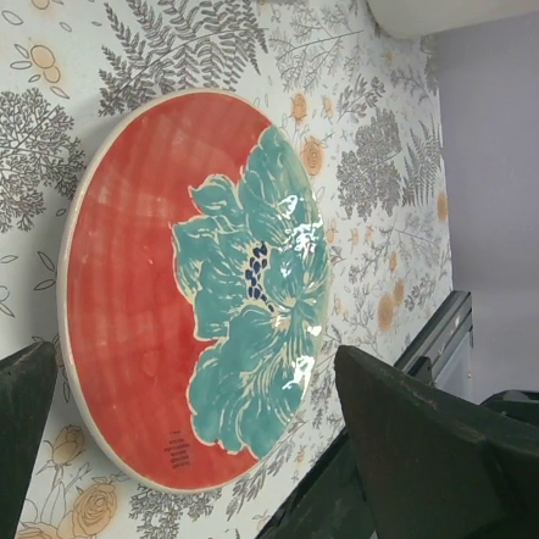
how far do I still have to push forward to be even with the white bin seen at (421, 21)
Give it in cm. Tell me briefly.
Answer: Estimated 38.0 cm.
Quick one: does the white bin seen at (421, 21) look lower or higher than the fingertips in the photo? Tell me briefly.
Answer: The white bin seen at (421, 21) is higher in the photo.
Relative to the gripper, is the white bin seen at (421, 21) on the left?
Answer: No.
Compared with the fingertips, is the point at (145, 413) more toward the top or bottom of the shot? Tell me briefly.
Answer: The point at (145, 413) is nearer the bottom of the shot than the fingertips.
